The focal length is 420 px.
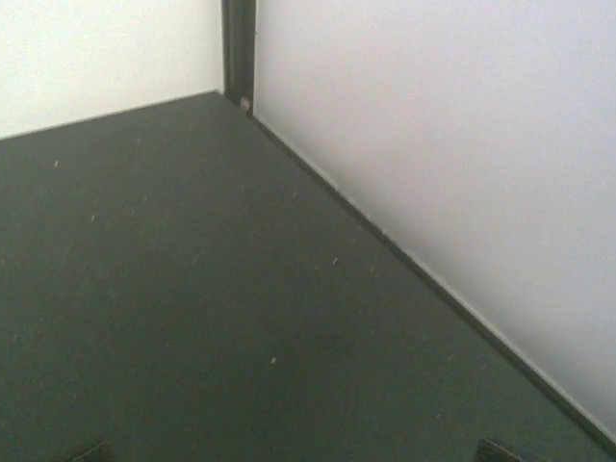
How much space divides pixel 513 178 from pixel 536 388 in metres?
0.137

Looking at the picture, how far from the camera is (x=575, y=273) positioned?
0.914 ft

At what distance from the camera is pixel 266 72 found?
0.499 meters

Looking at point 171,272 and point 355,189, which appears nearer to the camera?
point 171,272

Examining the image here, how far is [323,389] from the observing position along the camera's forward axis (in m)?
0.248

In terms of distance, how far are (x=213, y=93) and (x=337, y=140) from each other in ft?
0.590

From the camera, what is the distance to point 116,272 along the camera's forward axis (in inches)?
11.44

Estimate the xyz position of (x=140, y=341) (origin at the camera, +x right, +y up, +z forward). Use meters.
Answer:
(-0.105, -0.069, 0.255)

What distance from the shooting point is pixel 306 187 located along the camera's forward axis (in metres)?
0.388

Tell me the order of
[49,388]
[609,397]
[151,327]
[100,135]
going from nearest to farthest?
1. [49,388]
2. [151,327]
3. [609,397]
4. [100,135]

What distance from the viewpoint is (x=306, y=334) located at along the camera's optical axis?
0.274 metres

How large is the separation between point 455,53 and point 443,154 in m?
0.074

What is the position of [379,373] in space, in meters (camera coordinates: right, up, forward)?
(0.044, -0.088, 0.260)

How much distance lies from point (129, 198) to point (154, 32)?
0.209m

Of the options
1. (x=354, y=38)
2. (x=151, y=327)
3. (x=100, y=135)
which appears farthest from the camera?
(x=100, y=135)

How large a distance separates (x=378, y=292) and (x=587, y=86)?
176 millimetres

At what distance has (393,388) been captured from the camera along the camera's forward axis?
0.833ft

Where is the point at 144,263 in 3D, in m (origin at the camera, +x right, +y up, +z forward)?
(-0.120, -0.024, 0.301)

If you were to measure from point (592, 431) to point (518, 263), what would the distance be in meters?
0.112

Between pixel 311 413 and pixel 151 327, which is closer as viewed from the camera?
pixel 311 413

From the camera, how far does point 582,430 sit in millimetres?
250

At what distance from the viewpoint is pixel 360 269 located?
1.055ft
